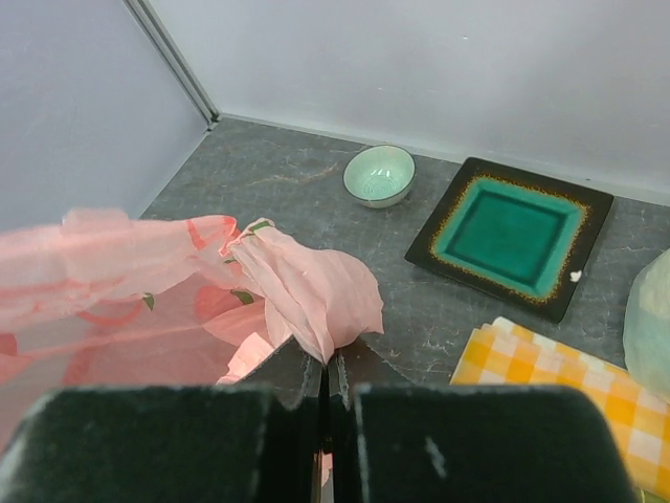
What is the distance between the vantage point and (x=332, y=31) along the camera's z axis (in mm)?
612

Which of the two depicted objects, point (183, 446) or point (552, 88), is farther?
point (552, 88)

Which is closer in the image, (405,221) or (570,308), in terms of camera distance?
(570,308)

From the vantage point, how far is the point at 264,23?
66.5 centimetres

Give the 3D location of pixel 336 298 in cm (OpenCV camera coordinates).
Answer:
(0.1, 1.1, 10.2)

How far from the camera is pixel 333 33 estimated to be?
0.61 m

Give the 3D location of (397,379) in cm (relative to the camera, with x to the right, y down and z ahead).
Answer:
(1.2, 2.4, 7.8)

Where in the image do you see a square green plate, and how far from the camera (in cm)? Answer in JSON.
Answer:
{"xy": [510, 233], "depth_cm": 56.3}

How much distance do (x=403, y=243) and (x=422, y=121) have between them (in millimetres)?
211

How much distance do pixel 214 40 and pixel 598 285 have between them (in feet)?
2.46

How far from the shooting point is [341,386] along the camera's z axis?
0.08 m

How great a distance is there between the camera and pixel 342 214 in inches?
26.67

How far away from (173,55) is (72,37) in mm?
187

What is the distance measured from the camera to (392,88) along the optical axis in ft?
2.11

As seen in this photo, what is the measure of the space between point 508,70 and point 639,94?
149 millimetres

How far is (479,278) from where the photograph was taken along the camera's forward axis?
0.54 m

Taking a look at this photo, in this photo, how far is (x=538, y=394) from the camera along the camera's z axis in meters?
0.03

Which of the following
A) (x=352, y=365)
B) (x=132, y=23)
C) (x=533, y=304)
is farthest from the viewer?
(x=132, y=23)
